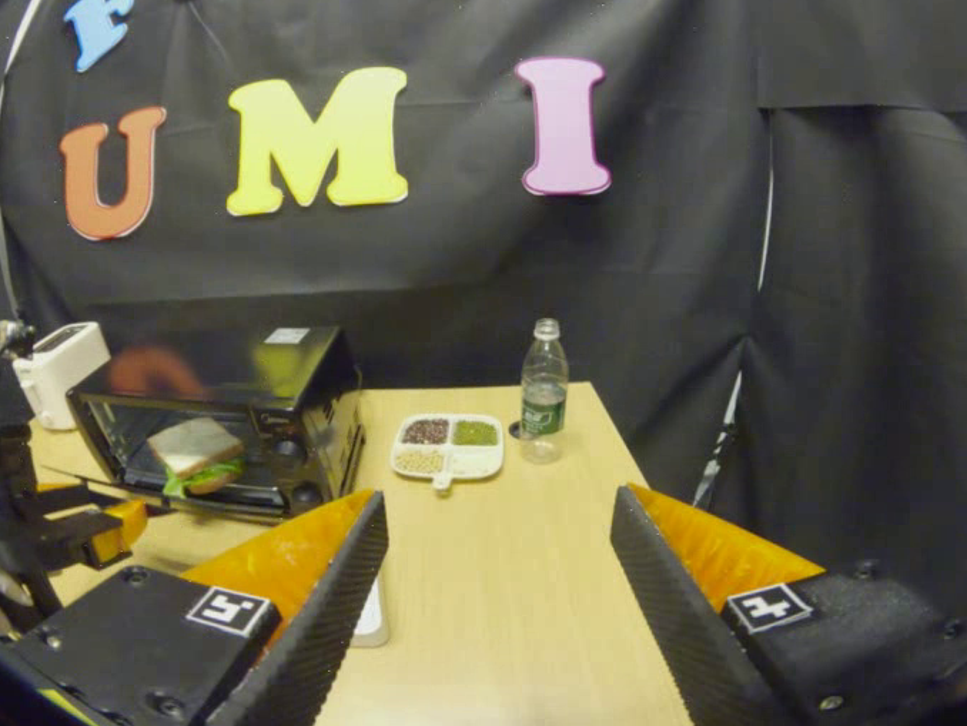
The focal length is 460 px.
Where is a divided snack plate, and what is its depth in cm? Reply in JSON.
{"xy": [428, 455], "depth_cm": 61.3}
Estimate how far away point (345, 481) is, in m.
0.521
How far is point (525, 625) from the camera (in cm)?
34.1
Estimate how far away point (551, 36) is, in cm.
66.8
